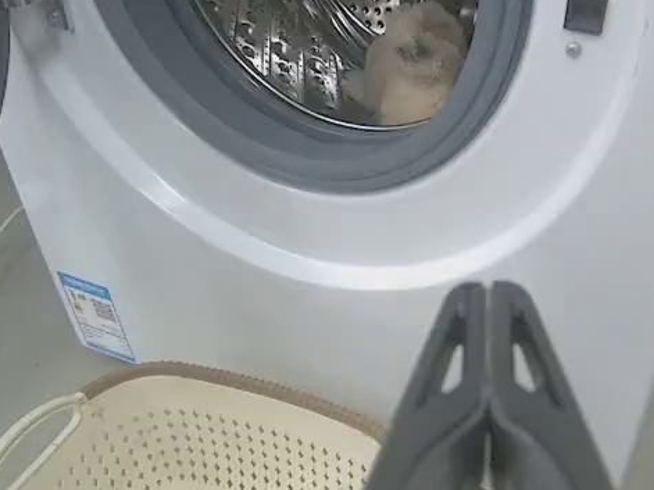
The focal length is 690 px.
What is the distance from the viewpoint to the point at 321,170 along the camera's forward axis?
531 mm

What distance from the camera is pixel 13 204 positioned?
1.169 m

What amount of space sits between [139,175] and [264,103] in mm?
123

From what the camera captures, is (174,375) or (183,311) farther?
(183,311)

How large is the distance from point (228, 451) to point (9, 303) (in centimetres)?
45.5

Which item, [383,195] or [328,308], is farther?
[328,308]

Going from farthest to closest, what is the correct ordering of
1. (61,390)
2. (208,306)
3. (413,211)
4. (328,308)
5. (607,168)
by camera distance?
(61,390) → (208,306) → (328,308) → (413,211) → (607,168)

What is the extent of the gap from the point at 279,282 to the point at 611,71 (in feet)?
1.083

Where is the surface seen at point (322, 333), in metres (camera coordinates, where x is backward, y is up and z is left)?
(-0.610, -0.078, 0.003)

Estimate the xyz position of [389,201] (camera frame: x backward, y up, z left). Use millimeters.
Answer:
(-515, 32, -47)

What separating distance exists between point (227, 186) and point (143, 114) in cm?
8.8

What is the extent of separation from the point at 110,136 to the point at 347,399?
0.309 metres

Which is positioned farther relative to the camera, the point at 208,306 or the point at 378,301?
the point at 208,306

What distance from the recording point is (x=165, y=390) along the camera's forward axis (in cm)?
63.7

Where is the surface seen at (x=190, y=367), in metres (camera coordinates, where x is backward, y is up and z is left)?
(-0.623, -0.107, 0.115)

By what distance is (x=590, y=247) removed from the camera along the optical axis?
16.57 inches

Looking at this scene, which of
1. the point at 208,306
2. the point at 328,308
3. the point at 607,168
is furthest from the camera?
the point at 208,306

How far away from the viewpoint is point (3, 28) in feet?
1.812

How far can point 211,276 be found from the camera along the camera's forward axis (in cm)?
64.4

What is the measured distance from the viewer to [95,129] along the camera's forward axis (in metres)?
0.623

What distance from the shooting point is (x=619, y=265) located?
417 millimetres

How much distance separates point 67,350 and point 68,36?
42.6cm

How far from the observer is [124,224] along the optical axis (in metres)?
0.663
